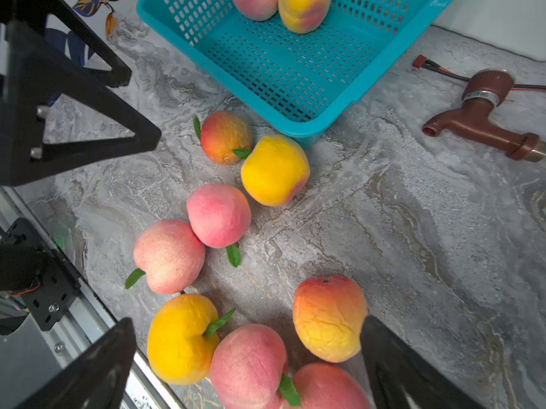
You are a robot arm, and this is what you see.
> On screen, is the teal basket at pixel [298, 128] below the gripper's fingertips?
No.
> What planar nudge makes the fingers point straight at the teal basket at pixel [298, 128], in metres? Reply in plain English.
You point straight at the teal basket at pixel [298, 128] after moving 0.043 meters right and 0.048 meters up.
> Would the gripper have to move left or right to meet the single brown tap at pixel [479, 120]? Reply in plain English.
From the hand's current position, the single brown tap at pixel [479, 120] is to the right.
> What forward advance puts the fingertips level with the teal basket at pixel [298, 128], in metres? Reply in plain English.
Projected onto the approach axis, the distance from the fingertips to the teal basket at pixel [298, 128] comes to 0.158 meters.
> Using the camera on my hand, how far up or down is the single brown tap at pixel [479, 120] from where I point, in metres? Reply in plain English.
Looking through the wrist camera, the vertical separation between the gripper's forward line and the single brown tap at pixel [479, 120] is 0.048 meters up.
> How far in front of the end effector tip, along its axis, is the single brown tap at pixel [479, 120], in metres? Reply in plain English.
The approach-axis offset between the TCP and the single brown tap at pixel [479, 120] is 0.204 meters.
